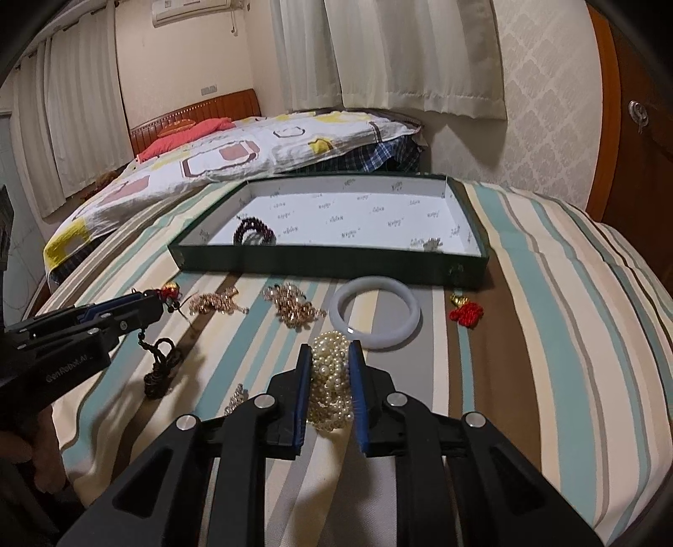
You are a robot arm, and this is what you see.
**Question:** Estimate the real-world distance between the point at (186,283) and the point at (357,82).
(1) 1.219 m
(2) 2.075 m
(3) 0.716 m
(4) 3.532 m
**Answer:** 1

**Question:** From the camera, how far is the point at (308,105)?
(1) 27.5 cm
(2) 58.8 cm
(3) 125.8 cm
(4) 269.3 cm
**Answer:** 3

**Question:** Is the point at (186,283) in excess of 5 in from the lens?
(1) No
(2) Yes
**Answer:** 2

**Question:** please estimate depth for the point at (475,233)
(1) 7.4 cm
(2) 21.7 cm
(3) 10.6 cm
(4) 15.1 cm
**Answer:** 2

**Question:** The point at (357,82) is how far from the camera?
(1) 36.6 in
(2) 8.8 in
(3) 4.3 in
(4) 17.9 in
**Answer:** 1

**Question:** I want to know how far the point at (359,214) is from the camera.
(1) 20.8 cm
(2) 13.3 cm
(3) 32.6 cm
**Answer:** 3

